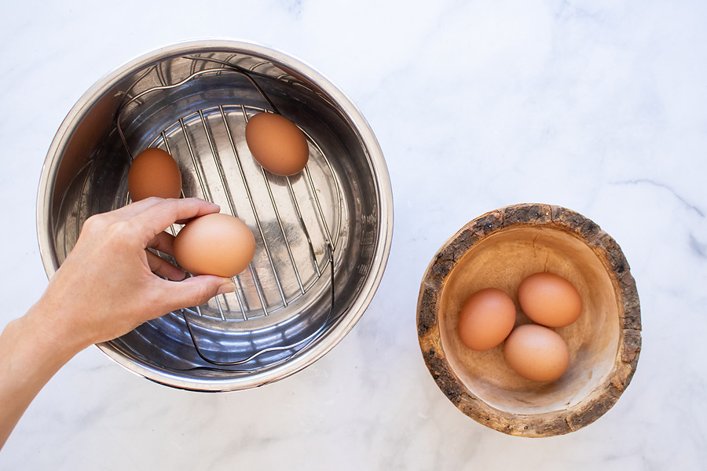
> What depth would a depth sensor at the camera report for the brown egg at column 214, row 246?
Roughly 40.1 centimetres.
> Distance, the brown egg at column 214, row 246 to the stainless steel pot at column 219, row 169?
Roughly 10.1 centimetres.
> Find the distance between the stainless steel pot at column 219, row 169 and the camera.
Roughly 48.3 centimetres.
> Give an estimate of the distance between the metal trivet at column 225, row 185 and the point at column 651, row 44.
Roughly 35.4 centimetres.
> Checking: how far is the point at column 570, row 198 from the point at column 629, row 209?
Roughly 4.9 centimetres.
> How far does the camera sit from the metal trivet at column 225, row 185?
Roughly 48.0 centimetres.
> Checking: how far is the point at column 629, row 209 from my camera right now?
Roughly 50.1 centimetres.
